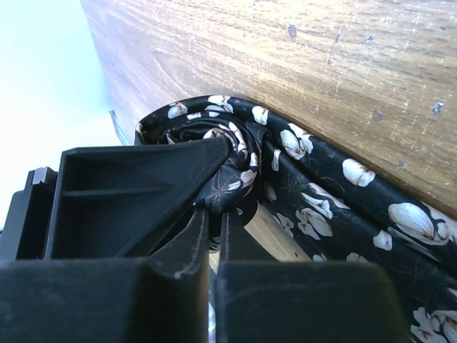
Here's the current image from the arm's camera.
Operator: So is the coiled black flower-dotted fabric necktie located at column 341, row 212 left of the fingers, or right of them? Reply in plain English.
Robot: To reach the coiled black flower-dotted fabric necktie located at column 341, row 212, the hand has to go right.
